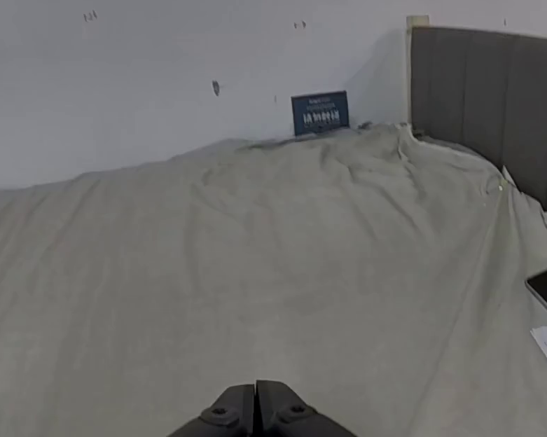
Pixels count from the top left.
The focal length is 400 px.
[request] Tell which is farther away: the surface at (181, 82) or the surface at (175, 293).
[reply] surface at (181, 82)
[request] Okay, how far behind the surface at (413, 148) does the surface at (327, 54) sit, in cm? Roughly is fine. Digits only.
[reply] 24
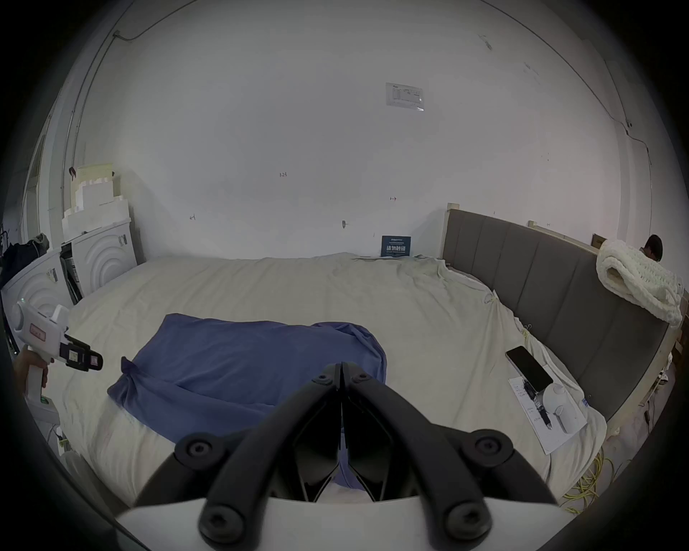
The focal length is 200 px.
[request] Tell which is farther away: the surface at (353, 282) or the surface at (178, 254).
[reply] surface at (178, 254)
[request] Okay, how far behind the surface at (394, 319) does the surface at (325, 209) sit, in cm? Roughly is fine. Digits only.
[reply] 52
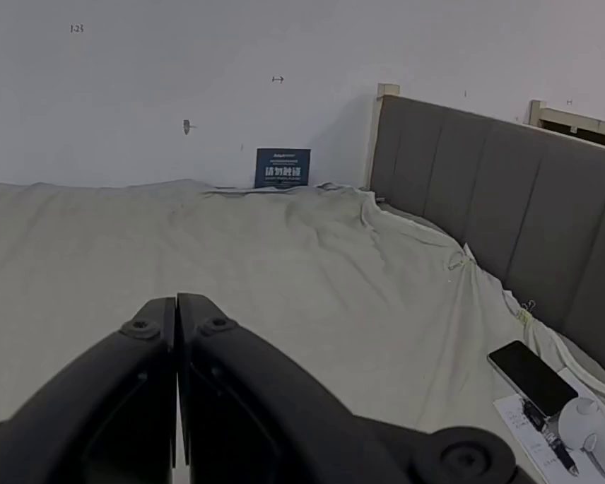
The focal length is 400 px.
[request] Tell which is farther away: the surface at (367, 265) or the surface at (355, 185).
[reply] surface at (355, 185)
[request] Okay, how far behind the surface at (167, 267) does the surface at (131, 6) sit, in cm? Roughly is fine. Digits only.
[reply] 20
